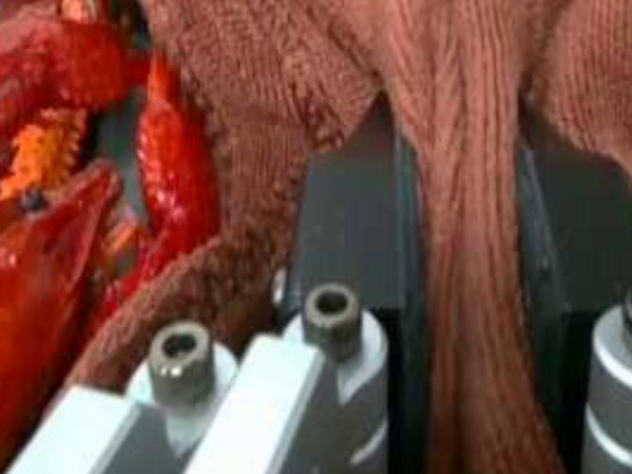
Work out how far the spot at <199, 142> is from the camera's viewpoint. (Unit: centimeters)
I'd say 14.5 cm.
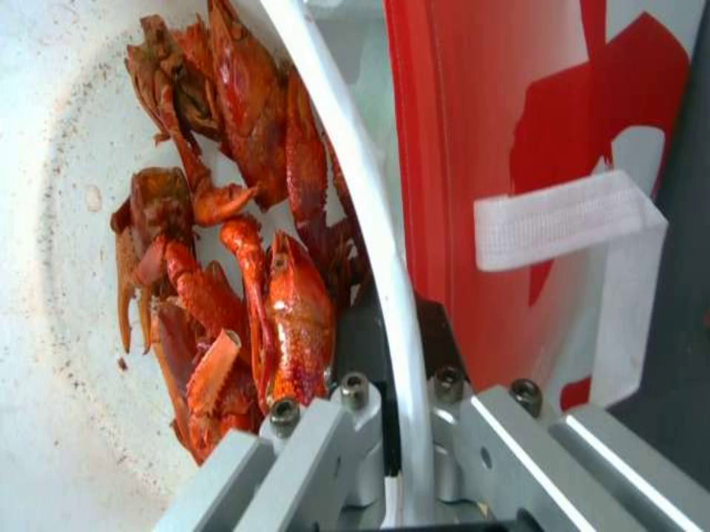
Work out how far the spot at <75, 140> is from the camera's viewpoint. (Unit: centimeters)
I'd say 17.3 cm.
